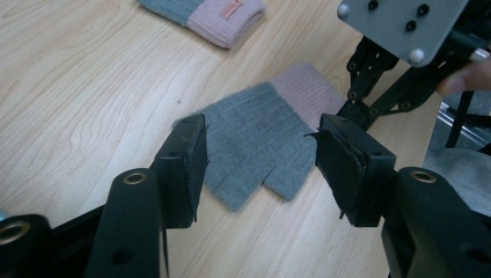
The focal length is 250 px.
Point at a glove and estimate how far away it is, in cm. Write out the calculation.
Position in the image: (261, 119)
Edge pixels: (250, 88), (297, 191)
Apparent size = √((297 − 250)² + (191 − 88)²) = 113 px
True size ≈ 10.7 cm
Distance = focal length × true size / apparent size = 250 × 10.7 / 113 = 23.7 cm
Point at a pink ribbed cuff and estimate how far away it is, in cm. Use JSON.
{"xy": [300, 83], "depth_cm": 26.3}
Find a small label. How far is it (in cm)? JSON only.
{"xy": [226, 15], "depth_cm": 26.0}
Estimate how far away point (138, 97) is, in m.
0.229
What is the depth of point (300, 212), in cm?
21.6
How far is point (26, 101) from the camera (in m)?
0.211
